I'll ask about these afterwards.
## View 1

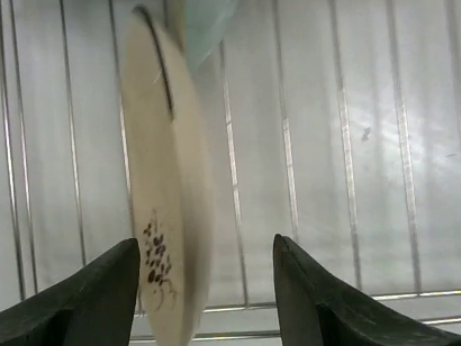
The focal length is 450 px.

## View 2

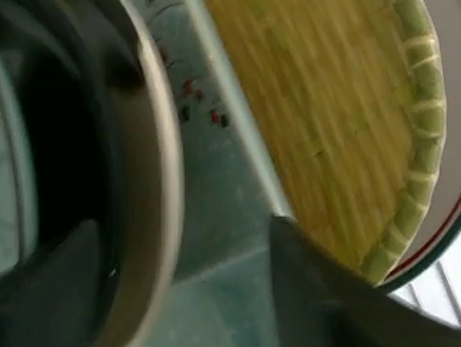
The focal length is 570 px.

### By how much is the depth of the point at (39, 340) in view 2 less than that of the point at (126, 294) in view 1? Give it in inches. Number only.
1.2

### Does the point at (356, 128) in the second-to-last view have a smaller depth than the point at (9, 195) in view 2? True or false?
false

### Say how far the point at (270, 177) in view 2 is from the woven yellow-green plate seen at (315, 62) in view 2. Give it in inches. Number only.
2.4

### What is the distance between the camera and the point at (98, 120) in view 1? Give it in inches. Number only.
10.5

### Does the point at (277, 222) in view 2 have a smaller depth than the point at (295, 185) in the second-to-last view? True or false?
true

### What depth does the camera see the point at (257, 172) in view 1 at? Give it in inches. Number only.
10.1

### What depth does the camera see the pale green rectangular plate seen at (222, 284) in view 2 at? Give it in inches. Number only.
7.2

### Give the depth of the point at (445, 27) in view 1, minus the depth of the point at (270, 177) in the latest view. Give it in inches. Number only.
3.5

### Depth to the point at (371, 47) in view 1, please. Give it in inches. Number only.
10.0

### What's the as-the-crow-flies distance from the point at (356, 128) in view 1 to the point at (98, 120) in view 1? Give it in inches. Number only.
6.0

